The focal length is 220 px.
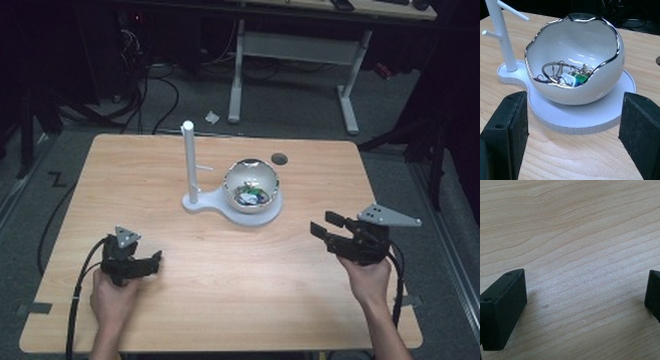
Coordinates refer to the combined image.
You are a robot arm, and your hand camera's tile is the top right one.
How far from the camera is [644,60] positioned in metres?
0.413

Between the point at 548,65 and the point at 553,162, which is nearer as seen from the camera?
the point at 553,162

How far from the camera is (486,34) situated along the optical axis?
0.320 m

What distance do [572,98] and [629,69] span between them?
16.2 centimetres

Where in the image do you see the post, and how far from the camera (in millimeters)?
(495, 21), 346 millimeters

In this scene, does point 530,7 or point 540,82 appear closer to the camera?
point 540,82

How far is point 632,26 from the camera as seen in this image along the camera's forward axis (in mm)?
1878

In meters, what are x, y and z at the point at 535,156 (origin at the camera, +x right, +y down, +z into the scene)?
(-0.044, 0.086, 0.276)

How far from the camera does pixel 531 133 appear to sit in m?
0.306

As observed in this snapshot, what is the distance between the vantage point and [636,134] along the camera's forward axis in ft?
0.294

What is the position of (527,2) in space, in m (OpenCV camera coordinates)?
(-0.299, -0.616, 1.556)

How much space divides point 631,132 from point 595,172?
17.6 centimetres

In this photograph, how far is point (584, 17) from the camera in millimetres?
299

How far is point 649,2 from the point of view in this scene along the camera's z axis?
169.5cm

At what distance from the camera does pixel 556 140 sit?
0.292 metres

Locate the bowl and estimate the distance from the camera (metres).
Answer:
(565, 95), 0.272 metres

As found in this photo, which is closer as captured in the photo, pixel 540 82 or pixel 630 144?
pixel 630 144

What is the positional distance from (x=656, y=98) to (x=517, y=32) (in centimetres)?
38.7

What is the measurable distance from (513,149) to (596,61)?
11.56 inches
